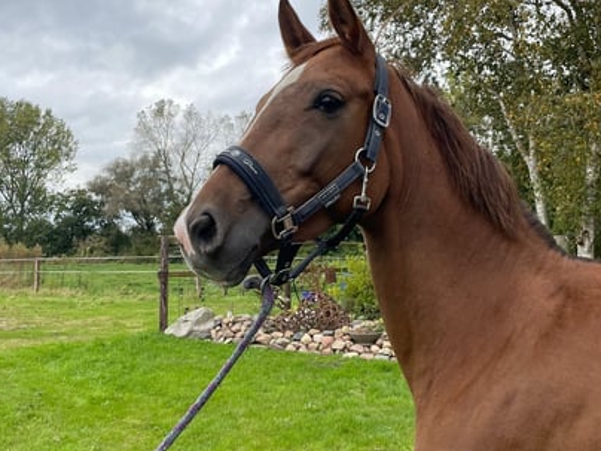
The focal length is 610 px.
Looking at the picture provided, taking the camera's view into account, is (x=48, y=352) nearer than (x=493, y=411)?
No

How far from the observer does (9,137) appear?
7.55 ft

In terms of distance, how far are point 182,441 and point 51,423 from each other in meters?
1.47

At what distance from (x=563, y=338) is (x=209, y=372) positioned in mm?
6523

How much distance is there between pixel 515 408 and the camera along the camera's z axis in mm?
1493

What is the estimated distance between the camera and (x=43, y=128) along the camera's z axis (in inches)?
185

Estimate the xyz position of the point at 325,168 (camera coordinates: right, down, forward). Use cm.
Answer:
(7, -16, 172)

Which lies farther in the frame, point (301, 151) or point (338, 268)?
point (338, 268)

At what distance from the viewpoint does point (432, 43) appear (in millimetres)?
10508

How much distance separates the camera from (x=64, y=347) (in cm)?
891

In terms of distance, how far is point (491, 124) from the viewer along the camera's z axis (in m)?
10.5

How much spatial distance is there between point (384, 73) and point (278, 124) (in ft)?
1.17

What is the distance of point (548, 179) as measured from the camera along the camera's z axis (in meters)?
9.21

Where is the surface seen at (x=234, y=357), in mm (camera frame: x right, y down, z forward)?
(-198, 398, 1817)

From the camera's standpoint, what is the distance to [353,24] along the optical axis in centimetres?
179

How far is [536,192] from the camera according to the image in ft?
29.0

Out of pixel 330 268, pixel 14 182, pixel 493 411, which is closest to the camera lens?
pixel 493 411

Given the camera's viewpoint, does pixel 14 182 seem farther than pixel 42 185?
No

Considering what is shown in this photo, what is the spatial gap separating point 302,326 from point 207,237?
844 centimetres

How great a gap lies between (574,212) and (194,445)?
241 inches

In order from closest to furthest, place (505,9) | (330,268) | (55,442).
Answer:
(55,442)
(505,9)
(330,268)

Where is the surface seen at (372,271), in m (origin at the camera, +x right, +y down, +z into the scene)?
(0.22, 0.14, 1.89)

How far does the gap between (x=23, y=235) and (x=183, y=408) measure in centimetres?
437
